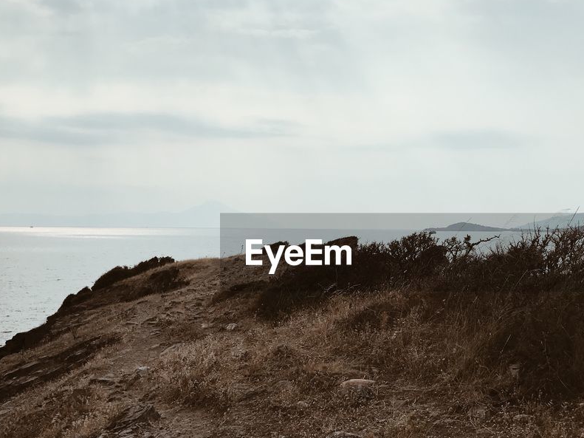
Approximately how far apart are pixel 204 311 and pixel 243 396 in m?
8.19

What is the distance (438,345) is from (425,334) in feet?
2.20

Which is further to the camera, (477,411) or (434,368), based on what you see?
(434,368)

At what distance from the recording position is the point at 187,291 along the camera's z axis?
64.8ft

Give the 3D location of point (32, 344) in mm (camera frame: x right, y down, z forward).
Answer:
(-9143, 4534, 21050)

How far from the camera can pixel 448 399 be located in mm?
7865

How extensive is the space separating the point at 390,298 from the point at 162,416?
5.64m

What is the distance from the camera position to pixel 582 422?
643cm

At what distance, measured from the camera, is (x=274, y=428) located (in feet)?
25.7

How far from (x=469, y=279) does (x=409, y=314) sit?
2.14 metres

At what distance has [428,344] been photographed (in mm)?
9707

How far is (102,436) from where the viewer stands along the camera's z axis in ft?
27.4

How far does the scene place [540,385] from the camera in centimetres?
754

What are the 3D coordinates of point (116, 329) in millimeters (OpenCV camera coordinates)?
(-5112, 3291, 17158)

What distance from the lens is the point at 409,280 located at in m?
14.2

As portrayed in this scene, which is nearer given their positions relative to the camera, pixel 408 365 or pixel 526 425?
pixel 526 425

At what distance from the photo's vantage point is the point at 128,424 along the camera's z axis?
847cm

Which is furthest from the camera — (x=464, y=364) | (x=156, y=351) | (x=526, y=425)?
(x=156, y=351)

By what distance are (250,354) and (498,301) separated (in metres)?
4.99

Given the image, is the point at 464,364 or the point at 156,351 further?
the point at 156,351

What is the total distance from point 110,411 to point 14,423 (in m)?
3.44

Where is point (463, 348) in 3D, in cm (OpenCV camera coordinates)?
(284, 215, 893)

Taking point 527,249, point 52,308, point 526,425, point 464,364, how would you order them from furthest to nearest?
1. point 52,308
2. point 527,249
3. point 464,364
4. point 526,425
